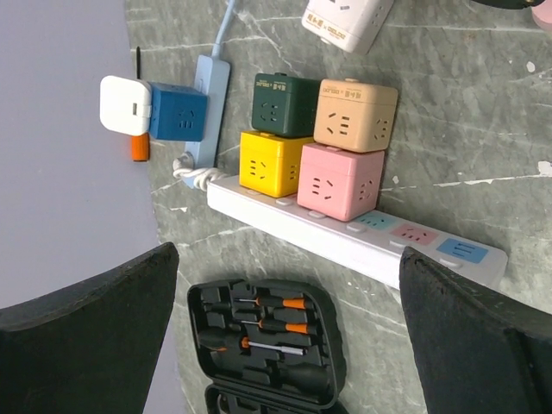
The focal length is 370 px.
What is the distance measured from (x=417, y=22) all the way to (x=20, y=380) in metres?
0.367

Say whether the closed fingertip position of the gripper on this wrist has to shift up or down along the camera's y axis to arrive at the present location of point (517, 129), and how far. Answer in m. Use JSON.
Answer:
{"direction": "up", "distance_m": 0.081}

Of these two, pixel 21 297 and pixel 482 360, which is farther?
pixel 21 297

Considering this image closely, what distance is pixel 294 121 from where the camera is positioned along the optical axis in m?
0.371

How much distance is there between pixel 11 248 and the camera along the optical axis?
0.508 meters

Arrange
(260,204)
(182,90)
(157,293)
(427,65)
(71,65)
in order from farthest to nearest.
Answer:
(71,65), (182,90), (260,204), (427,65), (157,293)

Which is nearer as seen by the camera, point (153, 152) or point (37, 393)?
point (37, 393)

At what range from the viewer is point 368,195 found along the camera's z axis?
0.350m

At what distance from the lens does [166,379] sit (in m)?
0.662

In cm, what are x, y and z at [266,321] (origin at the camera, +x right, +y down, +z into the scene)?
(-1.1, 14.4, 47.0)

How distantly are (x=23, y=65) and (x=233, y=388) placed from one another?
531 millimetres

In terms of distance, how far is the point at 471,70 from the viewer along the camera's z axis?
0.988ft

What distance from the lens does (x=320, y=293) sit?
420mm

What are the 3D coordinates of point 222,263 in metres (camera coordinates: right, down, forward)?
(-0.077, 0.083, 0.554)

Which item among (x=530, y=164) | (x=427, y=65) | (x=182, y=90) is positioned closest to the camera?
(x=530, y=164)

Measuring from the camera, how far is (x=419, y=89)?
332mm

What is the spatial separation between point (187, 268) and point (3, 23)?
0.417 meters

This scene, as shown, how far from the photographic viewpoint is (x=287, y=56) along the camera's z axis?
42.8 centimetres

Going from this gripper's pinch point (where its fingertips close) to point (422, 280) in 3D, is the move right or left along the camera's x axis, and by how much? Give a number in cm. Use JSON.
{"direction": "right", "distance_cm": 4.2}

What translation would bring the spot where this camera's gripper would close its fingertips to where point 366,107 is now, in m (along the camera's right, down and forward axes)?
(0.071, -0.102, 0.159)

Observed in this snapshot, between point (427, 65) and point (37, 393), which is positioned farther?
point (427, 65)

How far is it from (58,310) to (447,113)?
324 mm

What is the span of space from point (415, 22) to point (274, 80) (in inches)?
5.51

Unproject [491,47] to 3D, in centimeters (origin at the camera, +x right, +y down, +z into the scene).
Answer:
(17.5, -13.0, 28.9)

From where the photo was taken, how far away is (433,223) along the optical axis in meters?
0.339

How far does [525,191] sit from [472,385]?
10.34 inches

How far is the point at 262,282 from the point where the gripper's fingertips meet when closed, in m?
0.322
